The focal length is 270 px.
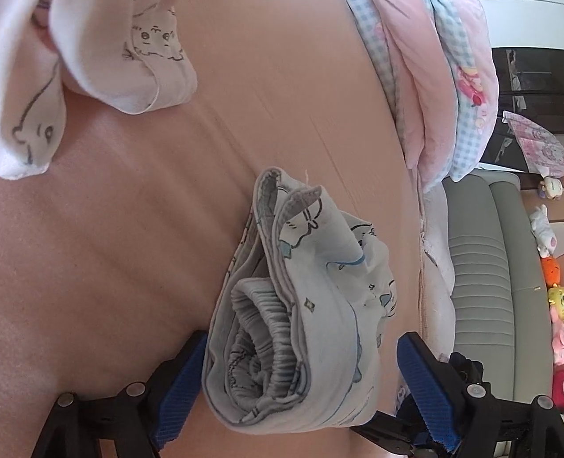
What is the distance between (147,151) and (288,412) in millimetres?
113

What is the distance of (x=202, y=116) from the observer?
0.13 metres

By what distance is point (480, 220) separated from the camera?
106.1 centimetres

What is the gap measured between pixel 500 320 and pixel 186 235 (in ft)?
3.91

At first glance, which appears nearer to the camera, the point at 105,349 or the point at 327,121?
the point at 105,349

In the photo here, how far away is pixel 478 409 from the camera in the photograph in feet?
0.17

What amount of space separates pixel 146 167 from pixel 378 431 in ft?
0.87

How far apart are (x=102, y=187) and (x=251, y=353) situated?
86 mm

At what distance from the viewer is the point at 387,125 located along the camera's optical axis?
1.832 feet

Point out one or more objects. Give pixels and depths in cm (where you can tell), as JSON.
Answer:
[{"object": "pink sheet", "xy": [109, 244], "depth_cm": 8.7}, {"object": "pink quilt", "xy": [432, 67], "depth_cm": 48.3}, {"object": "white garment", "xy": [86, 59]}]

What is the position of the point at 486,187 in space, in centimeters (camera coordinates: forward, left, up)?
(117.3, -108.3, 25.8)

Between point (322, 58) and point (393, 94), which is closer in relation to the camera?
point (322, 58)

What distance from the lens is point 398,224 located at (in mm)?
501

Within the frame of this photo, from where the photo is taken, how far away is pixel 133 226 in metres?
0.10

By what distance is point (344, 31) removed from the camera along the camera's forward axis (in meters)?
0.42

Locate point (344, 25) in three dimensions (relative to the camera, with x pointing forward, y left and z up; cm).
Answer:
(43.6, -11.3, 41.9)

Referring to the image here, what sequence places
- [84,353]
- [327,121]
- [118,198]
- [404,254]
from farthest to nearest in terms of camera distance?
[404,254], [327,121], [118,198], [84,353]

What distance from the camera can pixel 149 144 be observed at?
10.5 cm
